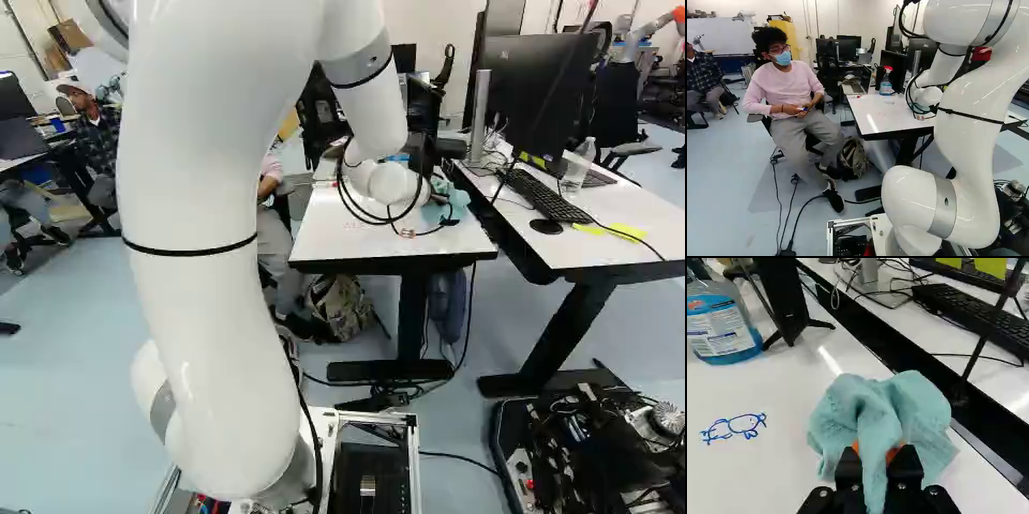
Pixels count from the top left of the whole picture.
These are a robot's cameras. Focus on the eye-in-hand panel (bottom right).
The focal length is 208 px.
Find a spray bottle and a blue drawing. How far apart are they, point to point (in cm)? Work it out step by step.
Spray bottle: pixel (712, 319), depth ≈ 31.8 cm
Blue drawing: pixel (734, 426), depth ≈ 29.2 cm
Gap in the image plane ≈ 17.4 cm
Depth gap = 31.8 − 29.2 = 2.6 cm
Total distance = √(gap in the image plane² + depth gap²) = √(17.4² + 2.6²) = 17.6 cm
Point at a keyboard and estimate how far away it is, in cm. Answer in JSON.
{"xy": [1010, 331], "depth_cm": 39.7}
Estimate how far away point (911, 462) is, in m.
0.14
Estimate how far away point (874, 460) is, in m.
0.13
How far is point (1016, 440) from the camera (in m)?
0.31
